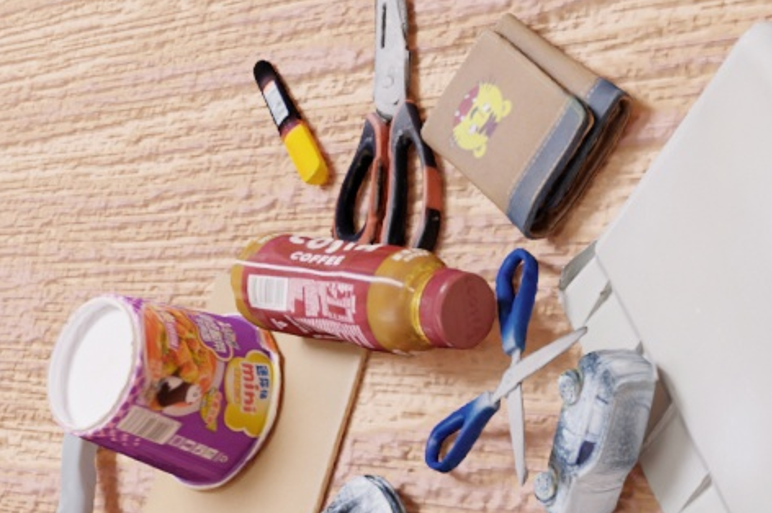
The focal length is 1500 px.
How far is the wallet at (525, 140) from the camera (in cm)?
80.4
